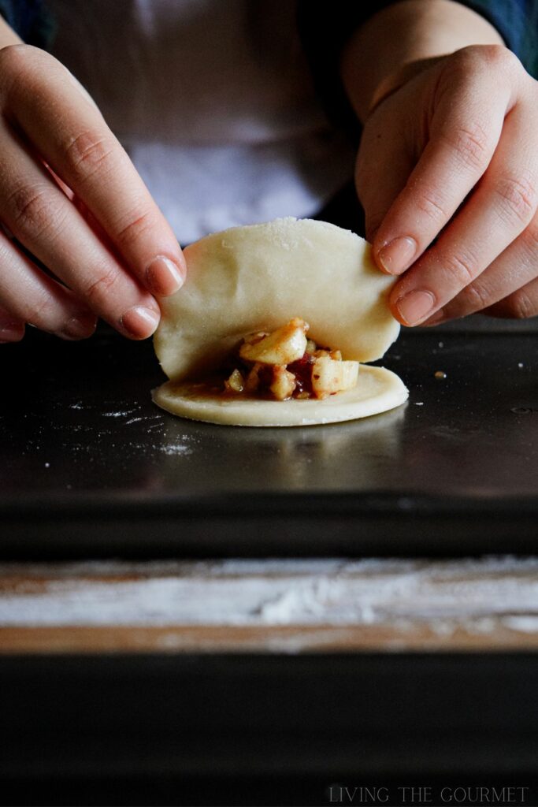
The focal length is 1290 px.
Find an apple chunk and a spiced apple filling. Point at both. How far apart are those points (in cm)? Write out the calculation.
Apple chunk: at (278, 344), depth ≈ 40.5 cm
Spiced apple filling: at (290, 366), depth ≈ 41.7 cm
Difference across the image ≈ 0.7 cm
Depth difference = 41.7 - 40.5 = 1.2 cm
Straight-line distance = √(difference across the image² + depth difference²) = √(0.7² + 1.2²) = 1.4 cm
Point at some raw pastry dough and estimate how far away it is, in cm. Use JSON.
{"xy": [269, 300], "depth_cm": 41.4}
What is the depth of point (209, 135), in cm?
60.2
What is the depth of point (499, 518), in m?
0.33
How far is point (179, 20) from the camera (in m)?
0.57
